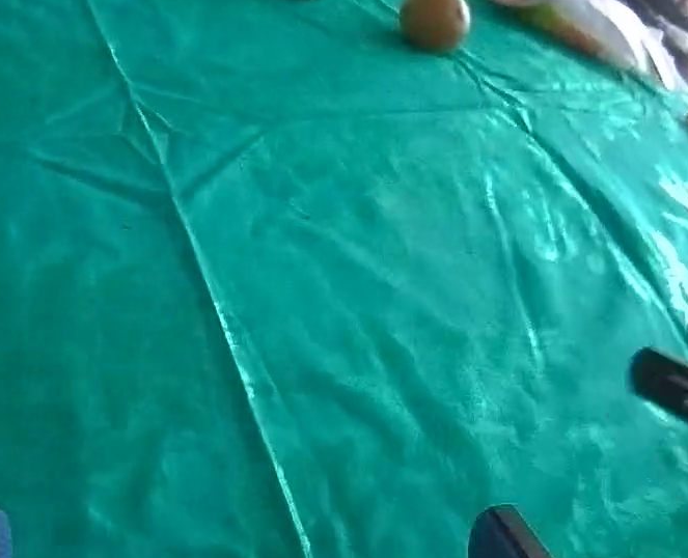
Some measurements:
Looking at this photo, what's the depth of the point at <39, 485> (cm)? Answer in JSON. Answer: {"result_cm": 16.1}
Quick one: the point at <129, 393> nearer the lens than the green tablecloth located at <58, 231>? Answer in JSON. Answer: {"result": true}
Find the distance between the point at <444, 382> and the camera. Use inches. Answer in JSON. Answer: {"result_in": 9.2}
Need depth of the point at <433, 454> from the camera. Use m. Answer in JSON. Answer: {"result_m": 0.211}
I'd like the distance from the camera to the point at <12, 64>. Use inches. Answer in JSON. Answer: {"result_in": 11.4}
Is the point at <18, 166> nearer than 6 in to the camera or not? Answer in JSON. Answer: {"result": false}
